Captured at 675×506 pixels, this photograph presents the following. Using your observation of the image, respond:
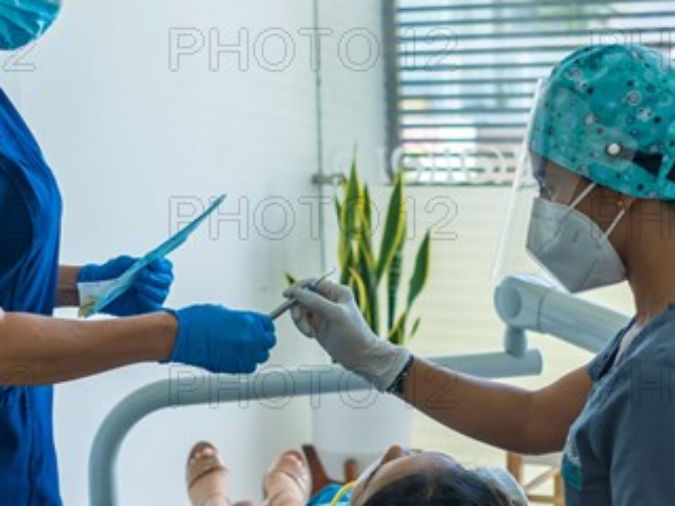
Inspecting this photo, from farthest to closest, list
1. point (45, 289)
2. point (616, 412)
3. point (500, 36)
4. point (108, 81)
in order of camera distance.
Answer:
point (500, 36)
point (108, 81)
point (45, 289)
point (616, 412)

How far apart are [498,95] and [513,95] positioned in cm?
5

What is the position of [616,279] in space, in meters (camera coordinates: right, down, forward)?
(0.30, 0.03, 1.46)

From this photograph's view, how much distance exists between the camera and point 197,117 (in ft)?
11.8

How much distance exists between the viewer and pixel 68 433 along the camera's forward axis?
10.2 feet

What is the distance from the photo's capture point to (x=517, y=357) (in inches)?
78.7

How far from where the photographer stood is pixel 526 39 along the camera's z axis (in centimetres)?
417

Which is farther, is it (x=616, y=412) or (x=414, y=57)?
(x=414, y=57)

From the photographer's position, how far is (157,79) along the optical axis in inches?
136

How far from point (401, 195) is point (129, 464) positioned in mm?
1135

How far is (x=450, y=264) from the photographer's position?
4.27 metres

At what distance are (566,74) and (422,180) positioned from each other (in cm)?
289

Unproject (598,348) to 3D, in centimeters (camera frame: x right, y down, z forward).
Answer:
(35, 13, 182)

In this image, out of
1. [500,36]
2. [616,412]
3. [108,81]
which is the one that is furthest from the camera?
[500,36]

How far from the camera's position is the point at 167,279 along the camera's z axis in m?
1.81

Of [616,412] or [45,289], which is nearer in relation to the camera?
[616,412]

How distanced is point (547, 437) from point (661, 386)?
428mm

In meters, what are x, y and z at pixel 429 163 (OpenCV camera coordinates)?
(0.29, -0.29, 4.33)

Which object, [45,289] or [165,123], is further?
[165,123]

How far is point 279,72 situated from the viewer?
13.4ft

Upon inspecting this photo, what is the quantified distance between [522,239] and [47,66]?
1.73m

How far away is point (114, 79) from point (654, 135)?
209cm

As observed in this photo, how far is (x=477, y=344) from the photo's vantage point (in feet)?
13.9
